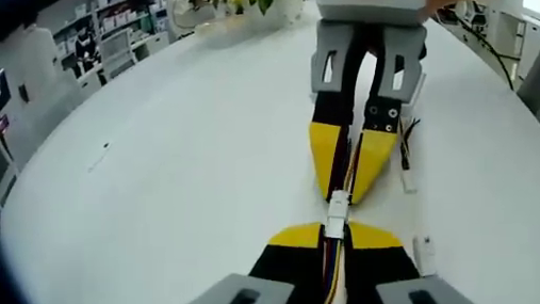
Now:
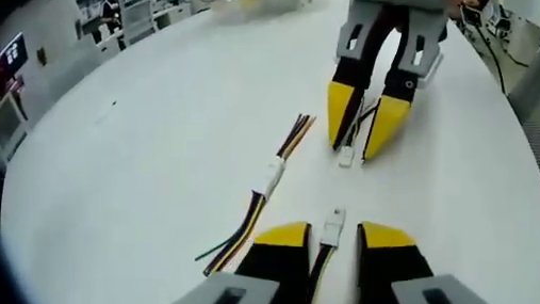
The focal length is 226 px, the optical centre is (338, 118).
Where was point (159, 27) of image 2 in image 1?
[138, 58]
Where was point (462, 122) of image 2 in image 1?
[490, 124]
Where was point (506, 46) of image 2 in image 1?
[484, 40]
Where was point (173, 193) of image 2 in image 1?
[212, 254]
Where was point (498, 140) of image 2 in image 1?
[524, 136]
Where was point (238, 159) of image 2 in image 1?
[283, 201]
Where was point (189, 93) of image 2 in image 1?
[193, 127]
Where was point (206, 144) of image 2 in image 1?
[235, 188]
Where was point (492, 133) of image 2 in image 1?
[517, 131]
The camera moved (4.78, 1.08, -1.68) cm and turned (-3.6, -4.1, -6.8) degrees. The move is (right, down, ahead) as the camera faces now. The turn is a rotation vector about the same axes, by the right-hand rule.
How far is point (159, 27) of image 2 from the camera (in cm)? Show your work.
In image 1: (138, 58)
Lens distortion: too large to triangulate
Depth ≈ 221.4 cm
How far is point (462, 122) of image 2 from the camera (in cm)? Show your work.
In image 1: (490, 124)
Lens distortion: too large to triangulate
Depth ≈ 20.6 cm
